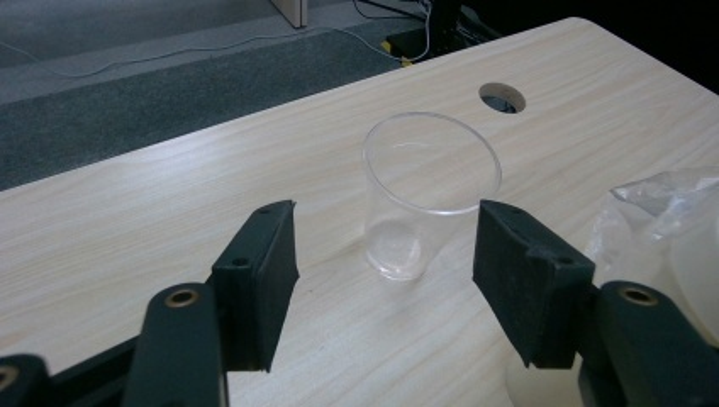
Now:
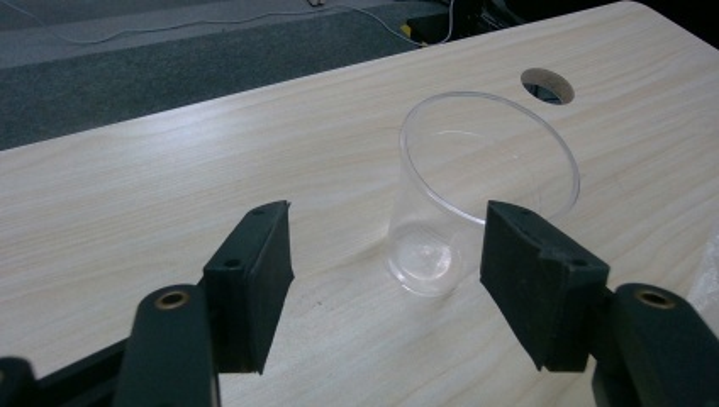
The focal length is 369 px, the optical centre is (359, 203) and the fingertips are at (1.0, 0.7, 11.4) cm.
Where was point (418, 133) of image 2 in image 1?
[380, 146]
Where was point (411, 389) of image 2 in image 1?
[389, 355]
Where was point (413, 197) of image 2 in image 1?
[381, 202]
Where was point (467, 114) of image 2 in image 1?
[419, 129]
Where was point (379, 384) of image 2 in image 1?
[362, 352]
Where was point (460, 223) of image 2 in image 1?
[427, 219]
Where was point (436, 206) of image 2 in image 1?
[402, 207]
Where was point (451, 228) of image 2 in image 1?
[420, 224]
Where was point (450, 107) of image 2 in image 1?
[404, 125]
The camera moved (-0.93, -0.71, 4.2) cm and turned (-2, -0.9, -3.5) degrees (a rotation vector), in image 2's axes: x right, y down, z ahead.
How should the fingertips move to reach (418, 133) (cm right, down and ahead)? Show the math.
In image 1: (380, 146)
Lens distortion: small
Without the rotation = (380, 146) rotated by (2, 0.9, 3.5) degrees = (390, 134)
Parallax in x = 390 - 418 = -28 px
Pixels from centre = 390 - 359 = 31 px
Depth = (focal length · move right - pixels from centre · move ahead) / parallax = (369 · (-0.93) - 31 · 4.2) / (-28) = (-343.17 - 130.2) / (-28) = -473.37 / (-28) = 16.9 cm
Right of the camera = (x - centre x) · depth / focal length = (418 - 359) · 16.9 / 369 = 2.7 cm
Down from the camera = (y - centre y) · depth / focal length = (133 - 203) · 16.9 / 369 = -3.2 cm
Offset = (right, down, depth) - fingertips = (2.7, -3.2, 16.9) - (1.0, 0.7, 11.4) = (1.7, -3.9, 5.5) cm
Would closing now pinch that exact spot? no
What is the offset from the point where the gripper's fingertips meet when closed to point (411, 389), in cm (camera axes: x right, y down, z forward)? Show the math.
In image 1: (389, 355)
Lens distortion: small
Without the rotation = (389, 355) rotated by (2, 0.9, 3.5) degrees = (386, 342)
Parallax in y = 342 - 389 = -47 px
Pixels from centre = 342 - 203 = 139 px
Depth = (focal length · move down - pixels from centre · move ahead) / parallax = (369 · (-0.71) - 139 · 4.2) / (-47) = (-261.99 - 583.8) / (-47) = -845.79 / (-47) = 18.0 cm
Right of the camera = (x - centre x) · depth / focal length = (411 - 359) · 18.0 / 369 = 2.5 cm
Down from the camera = (y - centre y) · depth / focal length = (389 - 203) · 18.0 / 369 = 9.1 cm
Offset = (right, down, depth) - fingertips = (2.5, 9.1, 18.0) - (1.0, 0.7, 11.4) = (1.5, 8.4, 6.6) cm
Would closing now pinch that exact spot? no
